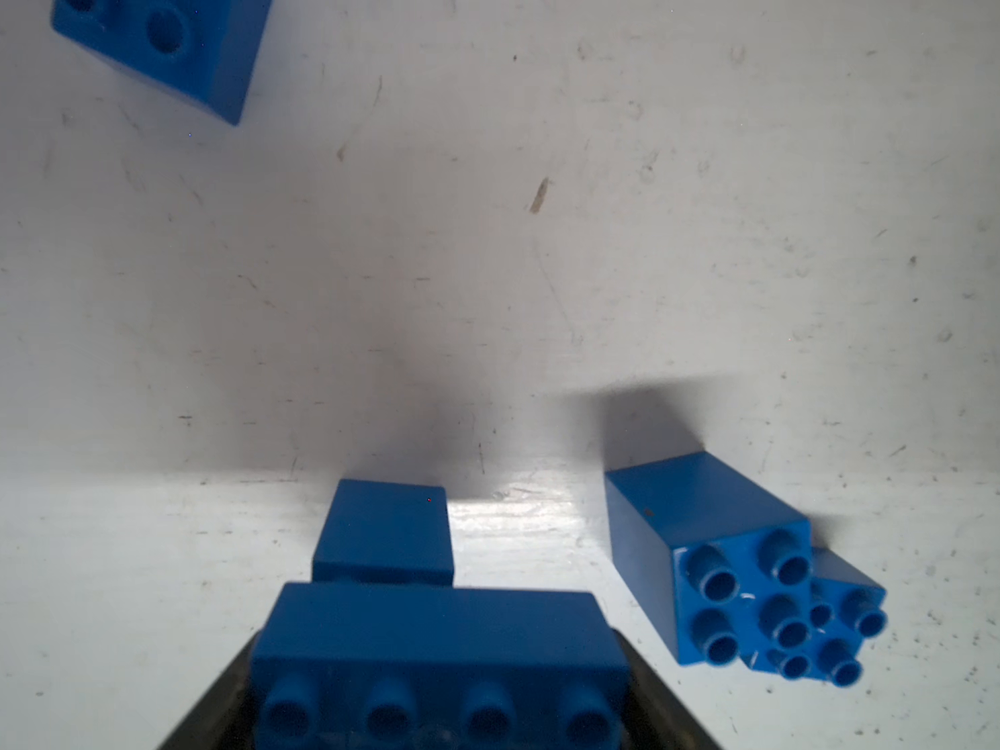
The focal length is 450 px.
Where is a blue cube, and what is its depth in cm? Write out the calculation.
Location: (385, 532)
Opposite edges: (322, 529), (450, 534)
Size in pixels = √((450 − 322)² + (534 − 529)²) = 128 px
Actual size ≈ 3.1 cm
Distance from the camera = focal length × actual size / size in pixels = 450 × 3.1 / 128 = 10.9 cm
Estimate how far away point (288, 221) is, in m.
0.115
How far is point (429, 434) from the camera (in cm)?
13.1
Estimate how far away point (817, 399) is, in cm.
13.0
